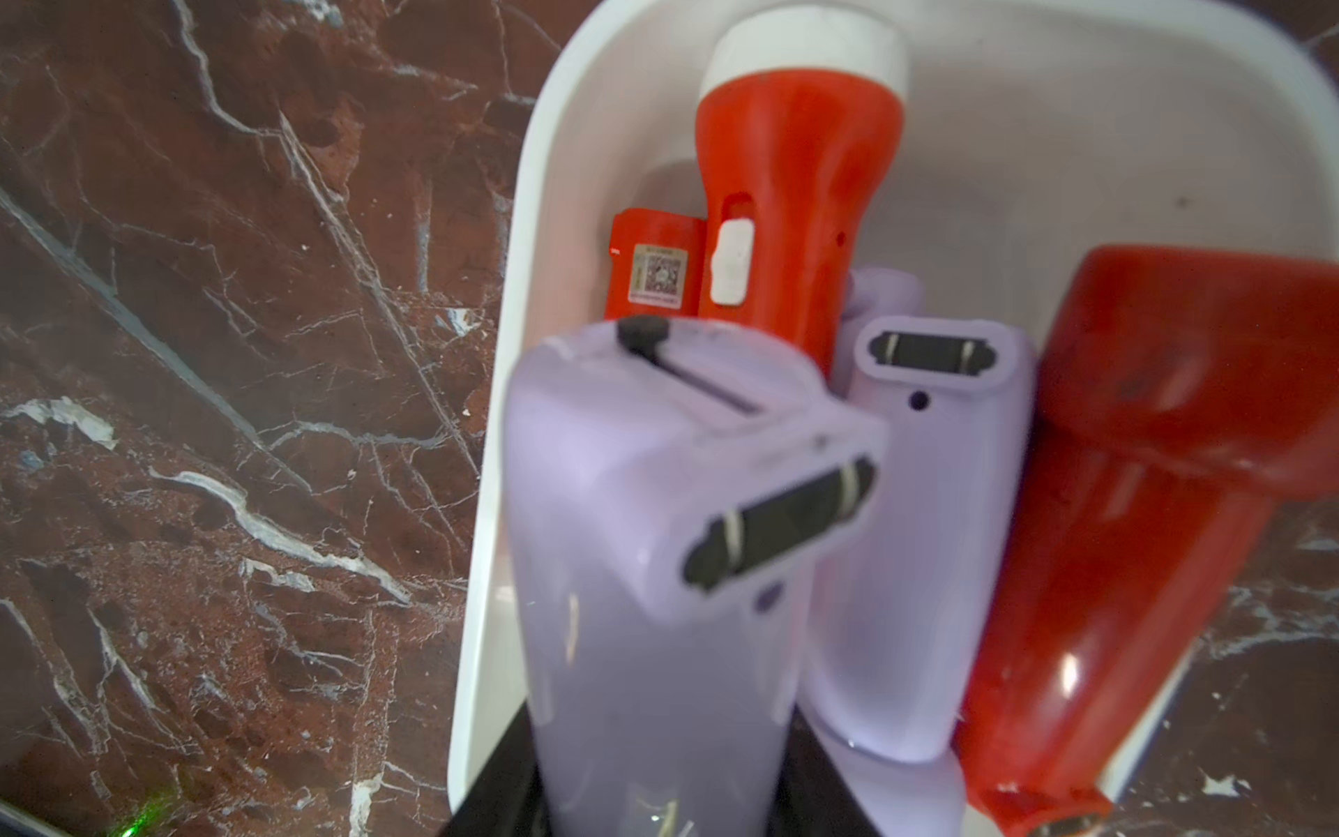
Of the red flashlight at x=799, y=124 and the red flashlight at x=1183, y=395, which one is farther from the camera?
The red flashlight at x=799, y=124 is the more distant one.
